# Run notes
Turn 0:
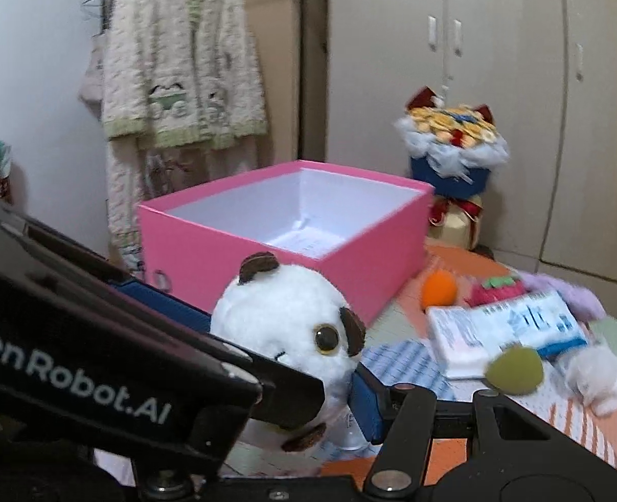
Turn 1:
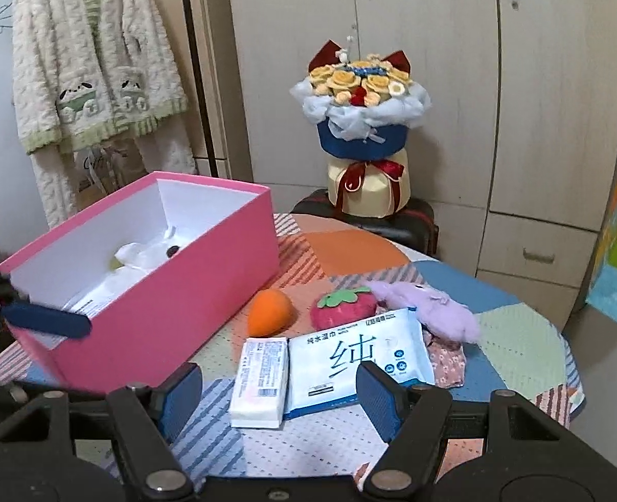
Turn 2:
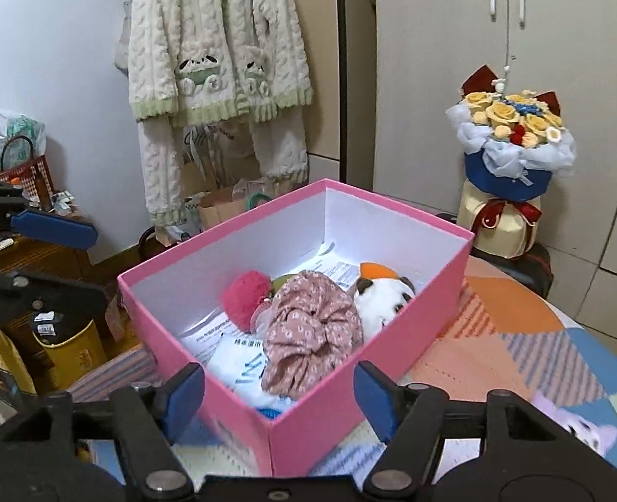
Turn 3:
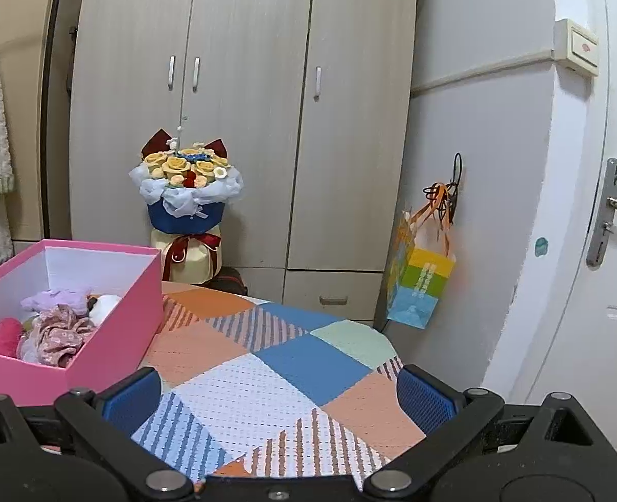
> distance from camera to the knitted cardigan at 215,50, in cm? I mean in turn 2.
90
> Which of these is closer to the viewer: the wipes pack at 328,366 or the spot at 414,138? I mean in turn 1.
wipes pack at 328,366
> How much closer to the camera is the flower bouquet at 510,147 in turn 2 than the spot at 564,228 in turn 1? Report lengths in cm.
27
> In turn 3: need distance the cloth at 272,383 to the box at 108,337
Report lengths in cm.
20
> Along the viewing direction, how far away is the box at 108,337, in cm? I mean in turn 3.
31
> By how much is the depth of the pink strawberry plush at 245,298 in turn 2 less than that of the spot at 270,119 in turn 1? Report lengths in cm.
65
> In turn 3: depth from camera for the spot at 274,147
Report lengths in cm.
109
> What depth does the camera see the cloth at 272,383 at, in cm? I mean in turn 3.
43
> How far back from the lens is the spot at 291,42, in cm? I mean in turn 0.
117
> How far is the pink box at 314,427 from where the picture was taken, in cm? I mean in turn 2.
23
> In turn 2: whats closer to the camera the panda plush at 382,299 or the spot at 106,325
panda plush at 382,299
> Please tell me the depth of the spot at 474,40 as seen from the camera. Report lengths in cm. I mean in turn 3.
79
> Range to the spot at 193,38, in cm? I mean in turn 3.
94
